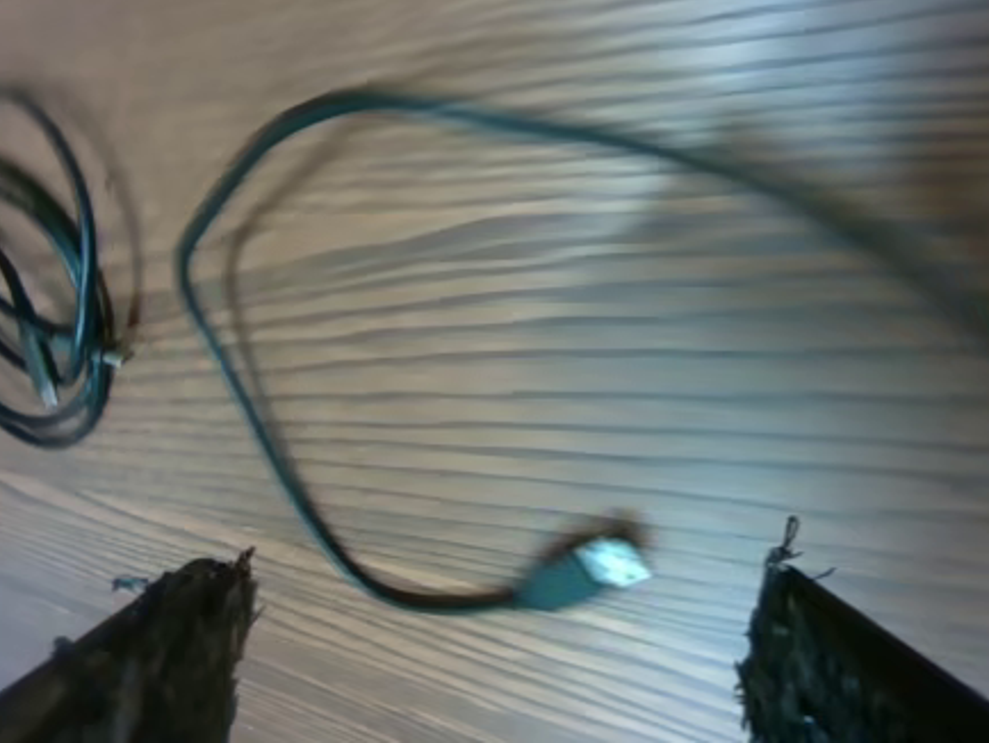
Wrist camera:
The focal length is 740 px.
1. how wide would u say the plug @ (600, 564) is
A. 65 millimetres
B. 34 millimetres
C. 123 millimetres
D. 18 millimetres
D
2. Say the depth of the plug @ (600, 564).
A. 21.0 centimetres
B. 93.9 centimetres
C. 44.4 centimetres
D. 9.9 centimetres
A
